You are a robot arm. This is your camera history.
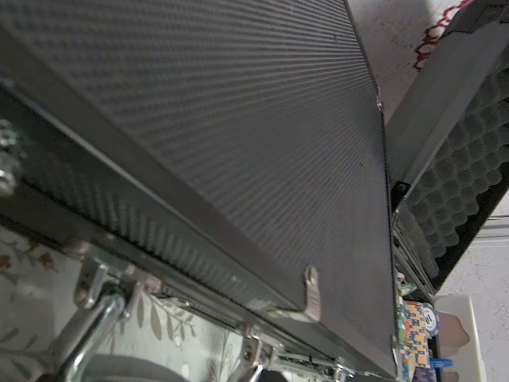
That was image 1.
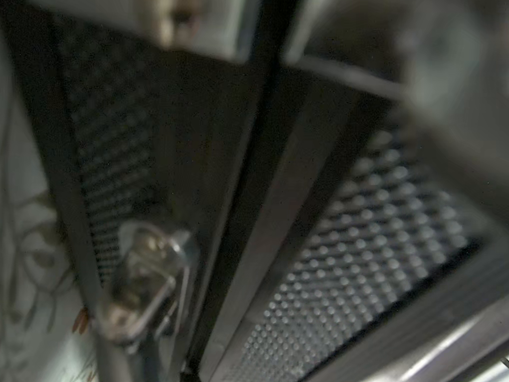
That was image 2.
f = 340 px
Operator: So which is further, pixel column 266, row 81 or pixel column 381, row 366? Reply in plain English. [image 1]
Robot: Pixel column 381, row 366 is further away.
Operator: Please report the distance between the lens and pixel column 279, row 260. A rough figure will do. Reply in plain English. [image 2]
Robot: Pixel column 279, row 260 sits about 6 cm away.
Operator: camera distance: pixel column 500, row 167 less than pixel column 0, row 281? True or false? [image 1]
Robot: false
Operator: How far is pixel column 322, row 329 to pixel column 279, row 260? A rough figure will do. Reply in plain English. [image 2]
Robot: Close to 2 cm.
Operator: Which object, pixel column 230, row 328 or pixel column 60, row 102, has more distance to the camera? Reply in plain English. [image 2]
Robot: Pixel column 230, row 328 lies farther out.
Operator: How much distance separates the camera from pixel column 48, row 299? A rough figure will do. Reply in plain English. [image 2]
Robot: Its depth is about 7 cm.
